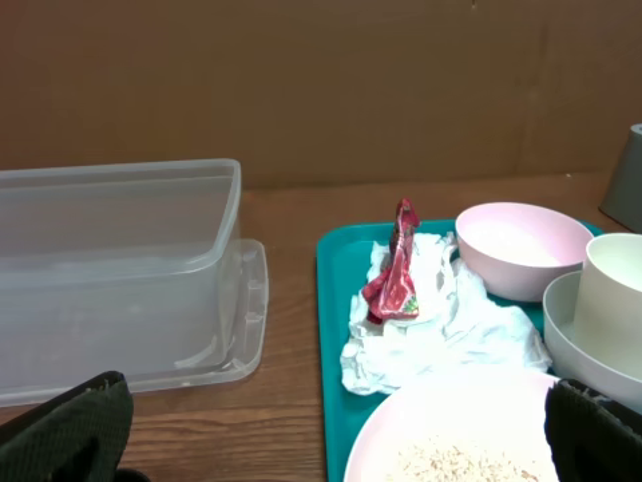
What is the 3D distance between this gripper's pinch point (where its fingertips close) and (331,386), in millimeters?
215

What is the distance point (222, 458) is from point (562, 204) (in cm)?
49.2

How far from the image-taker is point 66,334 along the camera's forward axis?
0.945ft

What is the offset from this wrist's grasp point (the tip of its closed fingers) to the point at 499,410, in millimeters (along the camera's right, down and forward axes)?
(112, 75, 178)

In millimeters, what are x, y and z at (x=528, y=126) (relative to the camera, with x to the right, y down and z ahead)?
(292, -160, 594)

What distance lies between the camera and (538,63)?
55.1 centimetres

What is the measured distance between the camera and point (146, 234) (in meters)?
0.46

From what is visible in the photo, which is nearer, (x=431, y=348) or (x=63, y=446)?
(x=63, y=446)

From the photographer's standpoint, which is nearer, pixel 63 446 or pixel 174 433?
pixel 63 446

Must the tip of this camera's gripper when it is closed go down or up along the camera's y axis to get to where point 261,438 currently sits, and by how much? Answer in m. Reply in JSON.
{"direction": "down", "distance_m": 0.091}

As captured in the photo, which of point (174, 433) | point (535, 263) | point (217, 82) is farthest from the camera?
point (217, 82)

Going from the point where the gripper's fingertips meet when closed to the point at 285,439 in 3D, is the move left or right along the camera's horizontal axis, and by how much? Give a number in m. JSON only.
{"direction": "left", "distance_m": 0.026}

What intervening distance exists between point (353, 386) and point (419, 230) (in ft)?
0.76

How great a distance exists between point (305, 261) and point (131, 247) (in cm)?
18.2

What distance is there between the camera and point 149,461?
0.876 ft

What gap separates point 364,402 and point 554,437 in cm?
21.3

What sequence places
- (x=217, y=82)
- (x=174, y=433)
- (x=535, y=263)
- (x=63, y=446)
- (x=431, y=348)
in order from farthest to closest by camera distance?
(x=217, y=82) > (x=535, y=263) > (x=431, y=348) > (x=174, y=433) > (x=63, y=446)

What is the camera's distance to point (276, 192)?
0.61 metres

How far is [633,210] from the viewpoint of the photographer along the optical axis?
477 mm

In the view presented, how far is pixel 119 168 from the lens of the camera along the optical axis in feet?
1.37

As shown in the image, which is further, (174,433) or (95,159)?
(95,159)

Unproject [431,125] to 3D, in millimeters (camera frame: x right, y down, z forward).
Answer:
(151, -158, 586)

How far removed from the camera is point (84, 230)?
1.468 ft

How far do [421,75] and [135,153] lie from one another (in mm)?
387

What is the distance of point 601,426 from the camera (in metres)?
0.07

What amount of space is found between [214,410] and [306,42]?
1.388 feet

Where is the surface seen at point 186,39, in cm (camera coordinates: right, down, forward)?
(-15.7, -23.6, 51.4)
